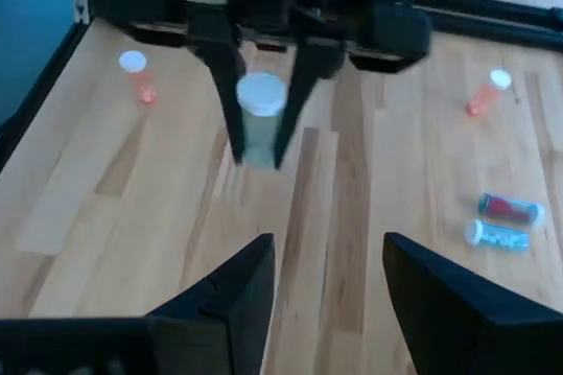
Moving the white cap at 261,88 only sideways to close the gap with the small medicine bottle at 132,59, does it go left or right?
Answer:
left
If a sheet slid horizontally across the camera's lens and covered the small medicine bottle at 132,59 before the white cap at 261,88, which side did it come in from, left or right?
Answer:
left
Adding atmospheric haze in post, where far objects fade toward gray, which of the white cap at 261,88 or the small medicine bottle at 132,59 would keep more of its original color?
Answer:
the white cap
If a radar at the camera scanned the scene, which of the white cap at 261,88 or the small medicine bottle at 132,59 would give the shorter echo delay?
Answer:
the white cap
